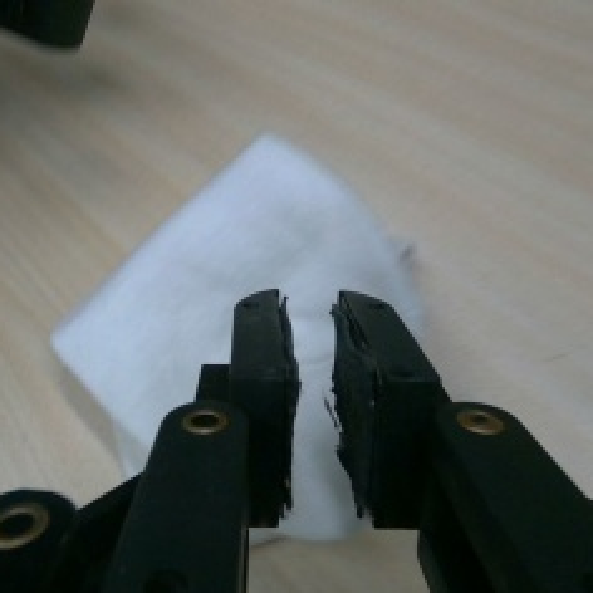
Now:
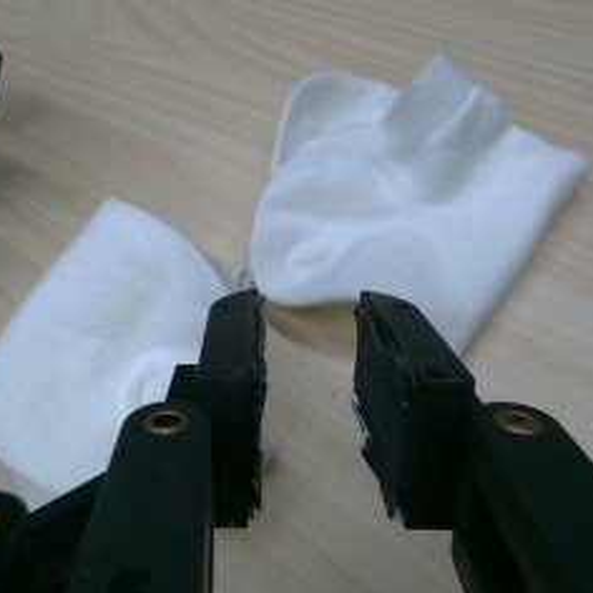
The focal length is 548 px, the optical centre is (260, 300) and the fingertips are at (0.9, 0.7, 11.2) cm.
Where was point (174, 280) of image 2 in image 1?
[331, 245]
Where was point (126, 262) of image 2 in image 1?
[276, 214]
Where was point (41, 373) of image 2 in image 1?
[161, 320]
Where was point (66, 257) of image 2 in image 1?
[202, 199]
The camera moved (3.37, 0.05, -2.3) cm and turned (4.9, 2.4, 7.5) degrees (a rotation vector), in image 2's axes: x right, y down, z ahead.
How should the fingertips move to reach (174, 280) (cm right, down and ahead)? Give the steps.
Match in image 1: (331, 245)
Lens distortion: small
With the camera's turn undone = (331, 245) rotated by (-4.9, -2.4, -7.5) degrees = (303, 285)
Shift in x = 303 - 174 = 129 px
Pixels from centre = 303 - 260 = 43 px
Depth = (focal length * move right - pixels from centre * move ahead) / shift = (548 * 3.37 - 43 * (-2.3)) / 129 = (1846.76 - (-98.9)) / 129 = 1945.66 / 129 = 15.1 cm
Right of the camera = (x - centre x) * depth / focal length = (174 - 260) * 15.1 / 548 = -2.4 cm
Down from the camera = (y - centre y) * depth / focal length = (280 - 300) * 15.1 / 548 = -0.6 cm
Offset = (right, down, depth) - fingertips = (-2.4, -0.6, 15.1) - (0.9, 0.7, 11.2) = (-3.3, -1.3, 3.9) cm
If I closed now, would that point be between the fingertips? no
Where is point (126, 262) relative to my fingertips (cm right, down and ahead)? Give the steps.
Match in image 1: (276, 214)
Lens distortion: small
With the camera's turn undone = (276, 214) rotated by (-4.9, -2.4, -7.5) degrees = (245, 262)
Shift in x = 245 - 126 = 119 px
Pixels from centre = 245 - 260 = -15 px
Depth = (focal length * move right - pixels from centre * move ahead) / shift = (548 * 3.37 - (-15) * (-2.3)) / 119 = (1846.76 - 34.5) / 119 = 1812.26 / 119 = 15.2 cm
Right of the camera = (x - centre x) * depth / focal length = (126 - 260) * 15.2 / 548 = -3.7 cm
Down from the camera = (y - centre y) * depth / focal length = (262 - 300) * 15.2 / 548 = -1.1 cm
Offset = (right, down, depth) - fingertips = (-3.7, -1.1, 15.2) - (0.9, 0.7, 11.2) = (-4.6, -1.8, 4.0) cm
If I closed now, would that point be between the fingertips? no
